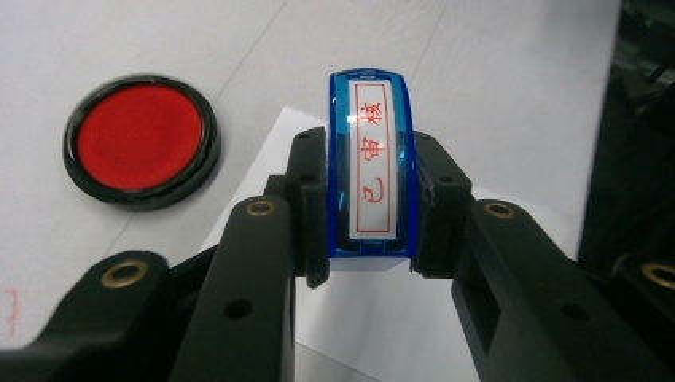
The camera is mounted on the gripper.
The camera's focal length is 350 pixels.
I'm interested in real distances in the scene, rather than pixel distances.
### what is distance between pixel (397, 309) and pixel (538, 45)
18.5 cm.

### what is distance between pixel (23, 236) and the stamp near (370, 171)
16.9 cm.

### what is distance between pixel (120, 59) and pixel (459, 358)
22.9 cm.

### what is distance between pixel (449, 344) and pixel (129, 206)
15.2 cm.

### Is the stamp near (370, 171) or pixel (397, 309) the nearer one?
The stamp near (370, 171).

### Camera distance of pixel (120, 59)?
19.0 cm.

